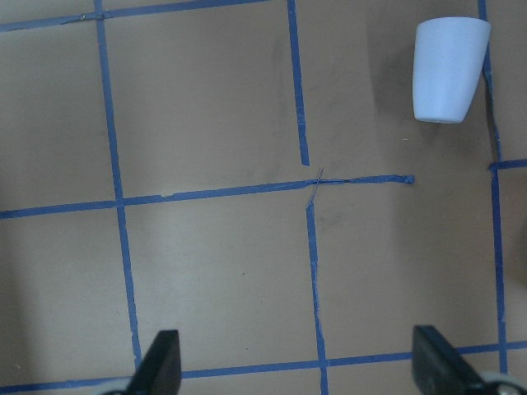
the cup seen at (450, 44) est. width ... 0.07 metres
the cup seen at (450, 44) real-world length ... 0.11 metres
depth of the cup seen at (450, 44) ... 0.42 metres
